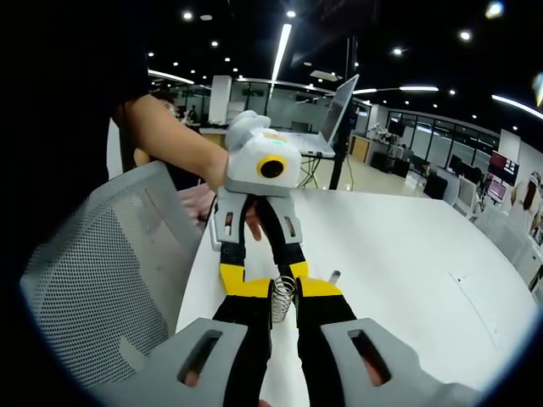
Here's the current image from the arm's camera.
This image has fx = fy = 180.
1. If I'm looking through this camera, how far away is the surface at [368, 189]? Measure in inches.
approx. 124.1 inches
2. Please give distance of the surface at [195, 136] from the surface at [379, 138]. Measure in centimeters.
approx. 580.9 centimeters
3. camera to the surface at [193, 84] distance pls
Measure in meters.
approx. 4.874 meters
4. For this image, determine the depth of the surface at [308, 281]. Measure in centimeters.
approx. 10.0 centimeters
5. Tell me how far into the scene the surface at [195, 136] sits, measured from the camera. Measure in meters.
approx. 0.249 meters
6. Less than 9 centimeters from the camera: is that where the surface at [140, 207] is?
no
